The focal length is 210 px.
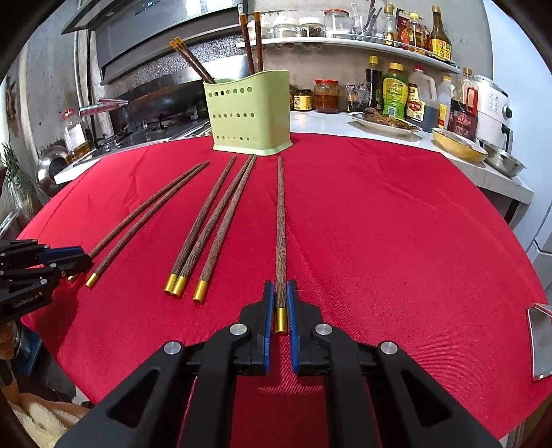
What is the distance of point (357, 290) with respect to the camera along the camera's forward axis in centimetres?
13.1

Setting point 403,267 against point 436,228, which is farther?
point 436,228

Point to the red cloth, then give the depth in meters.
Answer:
(396, 241), 0.162 meters

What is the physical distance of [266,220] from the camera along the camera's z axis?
192mm

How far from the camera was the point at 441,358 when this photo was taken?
8.5 centimetres

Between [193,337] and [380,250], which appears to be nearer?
[193,337]

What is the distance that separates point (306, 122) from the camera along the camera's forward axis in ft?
1.749

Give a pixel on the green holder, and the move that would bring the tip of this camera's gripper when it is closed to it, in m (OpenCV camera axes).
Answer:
(250, 113), offset (-0.044, -0.221, 0.154)

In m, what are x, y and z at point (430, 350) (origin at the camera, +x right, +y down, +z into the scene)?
(0.093, 0.070, 0.091)

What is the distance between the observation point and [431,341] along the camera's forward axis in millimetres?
95

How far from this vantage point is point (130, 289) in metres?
0.136

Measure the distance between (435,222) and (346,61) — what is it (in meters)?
0.758

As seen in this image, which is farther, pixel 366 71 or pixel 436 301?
pixel 366 71

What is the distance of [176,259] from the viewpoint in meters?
0.154

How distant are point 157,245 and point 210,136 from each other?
370 mm

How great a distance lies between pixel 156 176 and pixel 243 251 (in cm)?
24.4

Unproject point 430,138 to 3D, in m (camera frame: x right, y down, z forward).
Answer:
(0.476, -0.304, 0.488)

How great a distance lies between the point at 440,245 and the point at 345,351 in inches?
6.21

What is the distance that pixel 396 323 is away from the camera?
0.361 feet
